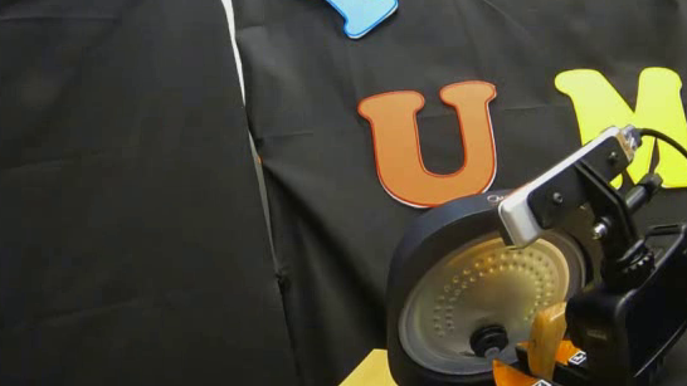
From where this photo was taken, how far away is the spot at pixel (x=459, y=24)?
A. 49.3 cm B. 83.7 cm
B. 83.7 cm
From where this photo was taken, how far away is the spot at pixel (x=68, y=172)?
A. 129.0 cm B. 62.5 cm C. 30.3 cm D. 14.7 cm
B. 62.5 cm
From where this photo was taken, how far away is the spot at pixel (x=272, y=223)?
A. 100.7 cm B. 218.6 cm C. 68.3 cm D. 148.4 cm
A. 100.7 cm
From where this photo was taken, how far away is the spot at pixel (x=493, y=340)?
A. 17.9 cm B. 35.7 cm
B. 35.7 cm
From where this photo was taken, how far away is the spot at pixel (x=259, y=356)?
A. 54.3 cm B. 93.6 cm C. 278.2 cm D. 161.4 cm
B. 93.6 cm
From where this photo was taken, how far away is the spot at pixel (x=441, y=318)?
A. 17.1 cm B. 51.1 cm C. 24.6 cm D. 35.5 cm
D. 35.5 cm
